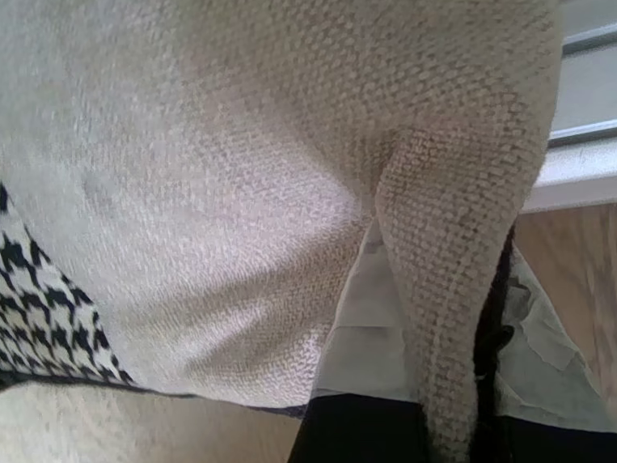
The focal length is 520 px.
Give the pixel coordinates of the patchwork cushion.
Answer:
(192, 163)

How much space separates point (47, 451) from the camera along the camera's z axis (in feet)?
2.299

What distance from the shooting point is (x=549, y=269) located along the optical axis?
1.031 feet

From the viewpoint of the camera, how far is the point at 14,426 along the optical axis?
720 mm

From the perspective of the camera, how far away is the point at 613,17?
212 mm

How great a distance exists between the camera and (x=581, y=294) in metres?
0.307

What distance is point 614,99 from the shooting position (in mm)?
220

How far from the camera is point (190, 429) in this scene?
542 mm

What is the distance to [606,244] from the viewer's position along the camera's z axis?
0.959 ft
